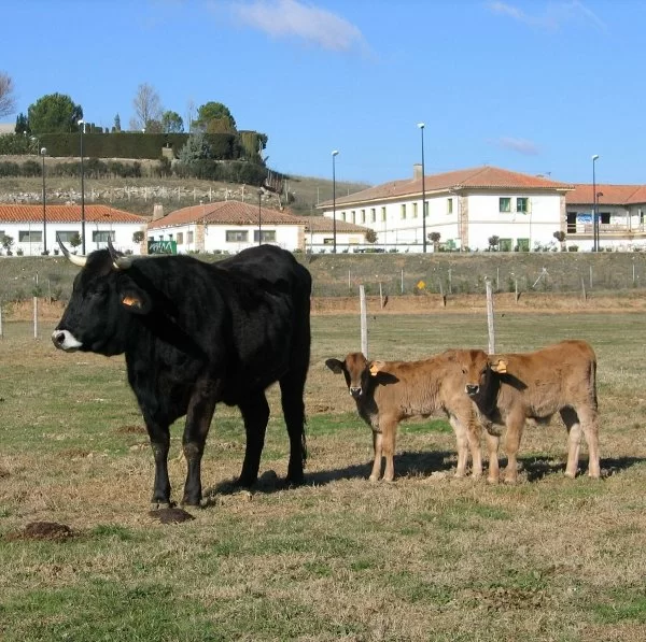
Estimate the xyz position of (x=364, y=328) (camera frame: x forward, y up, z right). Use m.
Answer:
(23.06, -0.15, 0.82)

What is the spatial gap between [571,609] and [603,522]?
102 inches

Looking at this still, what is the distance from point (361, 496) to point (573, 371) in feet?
8.35

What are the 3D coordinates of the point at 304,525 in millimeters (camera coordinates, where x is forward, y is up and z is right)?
(9453, -1652, -152)

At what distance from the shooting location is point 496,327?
141 feet

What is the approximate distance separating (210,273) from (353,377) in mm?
1787

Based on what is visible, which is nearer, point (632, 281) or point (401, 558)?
point (401, 558)

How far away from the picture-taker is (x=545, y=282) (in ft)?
220

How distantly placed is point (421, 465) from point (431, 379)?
1.28 m

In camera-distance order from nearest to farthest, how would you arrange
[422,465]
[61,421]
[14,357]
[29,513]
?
[29,513], [422,465], [61,421], [14,357]

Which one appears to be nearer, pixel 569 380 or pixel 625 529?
pixel 625 529

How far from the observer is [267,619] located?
6.67 meters

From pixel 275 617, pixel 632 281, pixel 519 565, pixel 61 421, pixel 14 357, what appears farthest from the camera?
pixel 632 281

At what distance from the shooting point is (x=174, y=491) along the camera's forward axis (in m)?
11.3

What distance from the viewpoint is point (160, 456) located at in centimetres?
1066

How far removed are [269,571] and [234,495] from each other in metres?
3.22

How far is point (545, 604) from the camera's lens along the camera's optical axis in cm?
696

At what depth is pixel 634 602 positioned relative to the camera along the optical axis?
6926mm

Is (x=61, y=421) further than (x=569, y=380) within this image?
Yes

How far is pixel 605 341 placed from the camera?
34.8m

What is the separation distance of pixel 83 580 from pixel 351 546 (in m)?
1.98

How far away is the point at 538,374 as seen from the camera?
11477 mm

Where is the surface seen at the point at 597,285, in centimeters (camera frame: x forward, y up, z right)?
(6769, 205, 1585)
